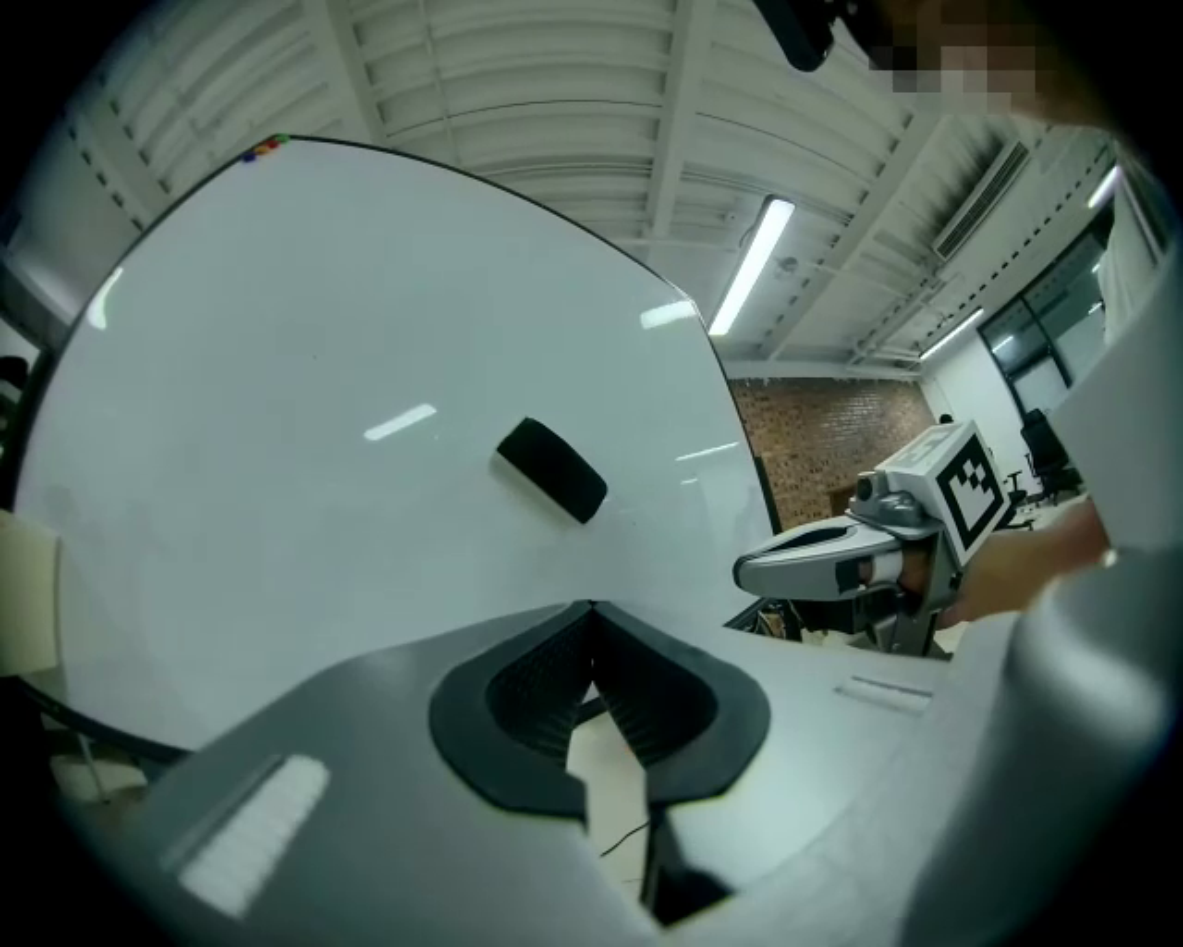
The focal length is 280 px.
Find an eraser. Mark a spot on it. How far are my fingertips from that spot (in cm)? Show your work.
Where the fingertips would meet: at (611, 599), depth ≈ 11.0 cm
Eraser: at (549, 467), depth ≈ 27.7 cm
Forward = object depth − fingertip depth = 27.7 − 11.0 = 16.7 cm
Right of the fingertips ≈ -5.0 cm
Down from the fingertips ≈ -5.8 cm
Total distance = √(forward² + right² + down²) = √(16.7² + (-5.0)² + (-5.8)²) = 18.4 cm
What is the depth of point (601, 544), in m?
0.309
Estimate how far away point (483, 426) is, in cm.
27.2
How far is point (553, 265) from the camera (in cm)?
44.8
